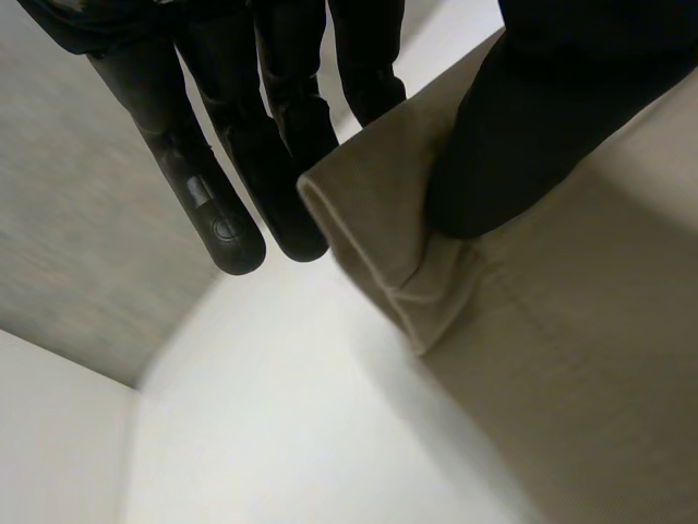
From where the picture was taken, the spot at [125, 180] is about 623 millimetres away.
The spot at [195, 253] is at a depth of 691 millimetres.
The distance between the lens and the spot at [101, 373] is 691 millimetres.
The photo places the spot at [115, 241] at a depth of 642 millimetres.
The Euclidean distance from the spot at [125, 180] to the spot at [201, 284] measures 195 millimetres.
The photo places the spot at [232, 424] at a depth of 395 millimetres.
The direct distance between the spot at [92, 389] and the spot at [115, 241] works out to 223 millimetres.
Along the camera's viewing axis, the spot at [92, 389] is 634 millimetres out.
